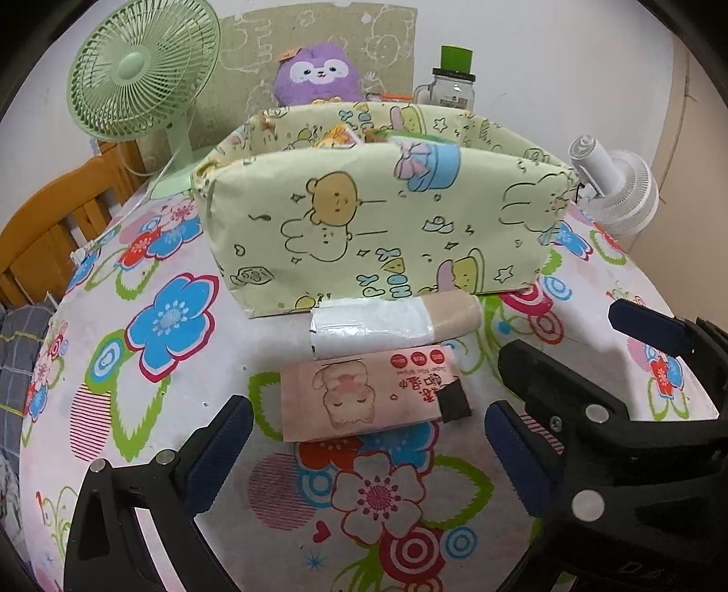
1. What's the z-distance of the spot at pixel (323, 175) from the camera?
About 0.094 m
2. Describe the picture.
A black gripper reaches over a floral-covered table holding a pink packet, a white-and-tan roll and a cartoon-print box, with fans and a purple plush toy behind.
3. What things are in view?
Fans, cartoon-print box, purple plush toy, jar, pink packet, white-and-tan roll, wooden chair, floral tablecloth
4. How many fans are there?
Two fans
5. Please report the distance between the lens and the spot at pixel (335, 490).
About 0.108 m
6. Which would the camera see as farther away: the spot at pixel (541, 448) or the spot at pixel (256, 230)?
The spot at pixel (256, 230)
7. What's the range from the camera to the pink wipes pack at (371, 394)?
About 0.127 m
